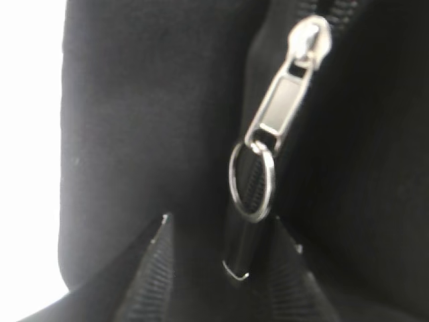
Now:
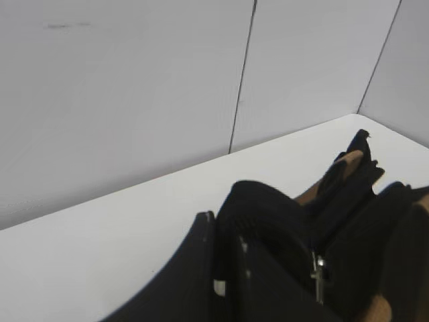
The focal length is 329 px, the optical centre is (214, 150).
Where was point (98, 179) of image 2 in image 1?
out of view
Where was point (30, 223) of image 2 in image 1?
out of view
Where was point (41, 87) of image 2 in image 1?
out of view
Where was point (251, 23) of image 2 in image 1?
out of view
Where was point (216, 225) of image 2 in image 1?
on the gripper
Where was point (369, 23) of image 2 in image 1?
out of view
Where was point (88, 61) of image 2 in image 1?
out of view
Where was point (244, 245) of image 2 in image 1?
on the gripper
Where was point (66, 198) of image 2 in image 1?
out of view
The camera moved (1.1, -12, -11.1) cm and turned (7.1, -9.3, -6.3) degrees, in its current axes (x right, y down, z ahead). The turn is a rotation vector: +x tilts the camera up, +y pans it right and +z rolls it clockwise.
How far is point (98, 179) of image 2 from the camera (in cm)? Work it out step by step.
In image 1: out of view, so can't triangulate
Estimated depth ≈ 45.8 cm
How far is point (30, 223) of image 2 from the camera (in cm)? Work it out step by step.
In image 1: out of view, so can't triangulate
Estimated depth ≈ 39.9 cm
